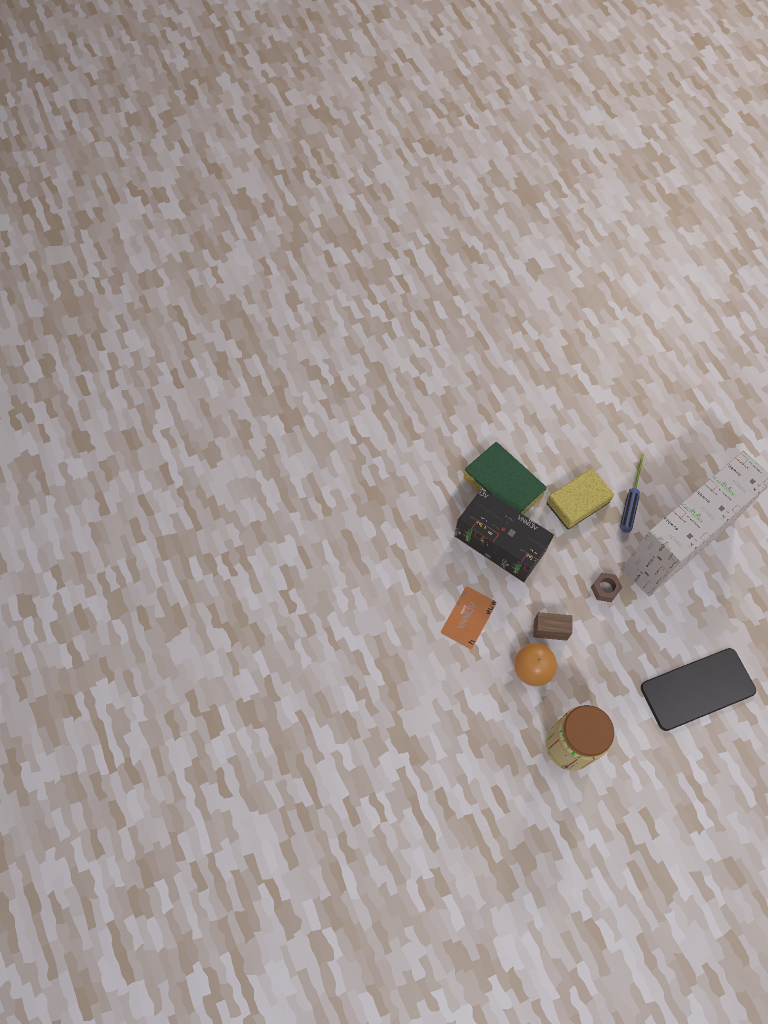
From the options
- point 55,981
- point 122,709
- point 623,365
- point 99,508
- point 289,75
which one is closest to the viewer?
point 55,981

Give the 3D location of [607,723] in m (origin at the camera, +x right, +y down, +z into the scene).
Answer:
(0.294, 0.278, 1.190)

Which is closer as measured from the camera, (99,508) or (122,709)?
(122,709)

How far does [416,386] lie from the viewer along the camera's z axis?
1.54m

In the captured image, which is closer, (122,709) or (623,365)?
(122,709)

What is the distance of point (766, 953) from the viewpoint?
1202mm

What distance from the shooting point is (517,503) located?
1.42 meters

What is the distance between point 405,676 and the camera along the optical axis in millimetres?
1344

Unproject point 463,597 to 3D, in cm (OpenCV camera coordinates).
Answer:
(12.2, 13.1, 139.3)

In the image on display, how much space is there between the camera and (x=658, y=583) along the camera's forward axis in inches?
52.86

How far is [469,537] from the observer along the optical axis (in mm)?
1396

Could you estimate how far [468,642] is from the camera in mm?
1365

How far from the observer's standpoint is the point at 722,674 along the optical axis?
4.398ft

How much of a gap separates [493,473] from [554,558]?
0.16 metres

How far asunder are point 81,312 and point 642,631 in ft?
3.57

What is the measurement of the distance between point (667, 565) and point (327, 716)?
53.4 cm

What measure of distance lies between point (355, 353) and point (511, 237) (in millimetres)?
380

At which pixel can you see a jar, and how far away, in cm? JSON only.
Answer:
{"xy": [580, 737], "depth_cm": 118.3}

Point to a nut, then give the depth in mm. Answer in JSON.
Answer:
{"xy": [611, 581], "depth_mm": 1392}
